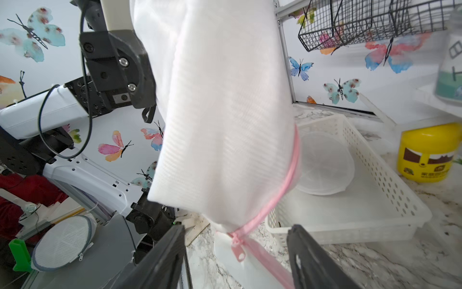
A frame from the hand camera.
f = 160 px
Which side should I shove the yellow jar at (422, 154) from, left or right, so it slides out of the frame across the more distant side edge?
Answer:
right
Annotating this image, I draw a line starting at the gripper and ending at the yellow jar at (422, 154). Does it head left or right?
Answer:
right
